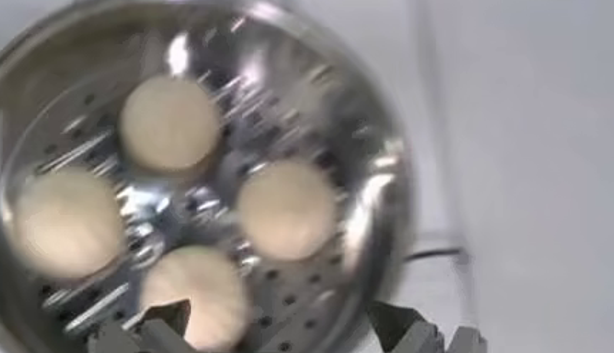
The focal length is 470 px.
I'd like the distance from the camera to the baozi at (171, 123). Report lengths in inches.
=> Around 13.7 in.
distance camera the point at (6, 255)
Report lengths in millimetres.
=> Around 301 mm.
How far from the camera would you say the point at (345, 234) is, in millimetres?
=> Around 374 mm.
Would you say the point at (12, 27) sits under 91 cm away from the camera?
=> Yes.
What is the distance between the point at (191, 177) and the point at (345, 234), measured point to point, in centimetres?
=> Around 13.0 cm.
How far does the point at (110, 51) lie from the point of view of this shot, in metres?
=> Around 0.380 m.
